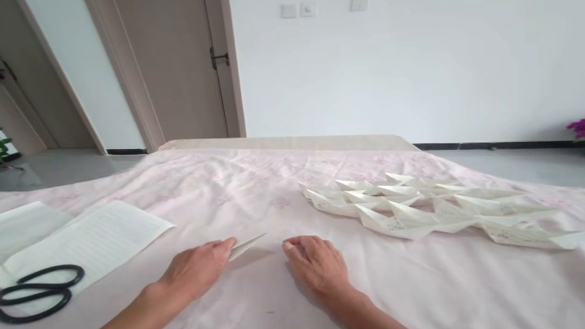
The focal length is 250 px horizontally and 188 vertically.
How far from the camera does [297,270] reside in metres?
0.36

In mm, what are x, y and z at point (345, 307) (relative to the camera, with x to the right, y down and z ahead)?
(62, 228, 304)

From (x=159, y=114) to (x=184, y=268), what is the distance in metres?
2.21

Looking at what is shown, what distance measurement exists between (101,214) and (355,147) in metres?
0.83

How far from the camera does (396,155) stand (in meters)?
0.92

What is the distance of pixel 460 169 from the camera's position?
843 millimetres

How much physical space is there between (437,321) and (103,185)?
84.4 cm

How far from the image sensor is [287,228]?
0.52 m

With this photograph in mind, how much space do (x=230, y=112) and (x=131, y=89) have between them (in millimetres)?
767

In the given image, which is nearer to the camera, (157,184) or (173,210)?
(173,210)

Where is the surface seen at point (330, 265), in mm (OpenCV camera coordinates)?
(52, 192, 362)

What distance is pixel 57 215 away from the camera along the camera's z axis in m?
0.53

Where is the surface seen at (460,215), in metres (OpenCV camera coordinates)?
(0.312, 0.130, 0.521)

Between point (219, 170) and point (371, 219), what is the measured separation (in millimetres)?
490

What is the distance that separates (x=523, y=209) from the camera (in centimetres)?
56.1

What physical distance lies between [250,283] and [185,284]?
0.11 meters

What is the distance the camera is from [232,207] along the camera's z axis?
57.7 cm

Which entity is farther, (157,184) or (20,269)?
(157,184)

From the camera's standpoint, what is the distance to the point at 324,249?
39.6 centimetres

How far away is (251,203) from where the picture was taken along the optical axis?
599 mm
